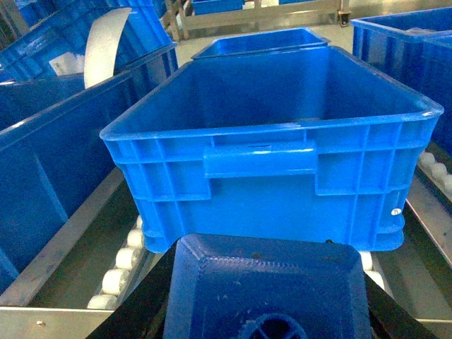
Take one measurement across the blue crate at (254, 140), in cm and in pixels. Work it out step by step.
Physical size: about 30.1 cm
Opposite edges: (104, 142), (429, 139)
Size in pixels = sqrt((429 - 104)^2 + (142 - 139)^2) = 325 px
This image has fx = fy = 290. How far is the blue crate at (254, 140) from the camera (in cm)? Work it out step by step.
Depth = focal length * physical size / size in pixels = 290 * 30.1 / 325 = 26.9 cm
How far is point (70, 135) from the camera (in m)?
0.439
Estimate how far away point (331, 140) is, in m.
0.250
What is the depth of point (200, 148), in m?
0.268
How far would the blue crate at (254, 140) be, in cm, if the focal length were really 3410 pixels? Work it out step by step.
Depth = focal length * physical size / size in pixels = 3410 * 30.1 / 325 = 315.8 cm
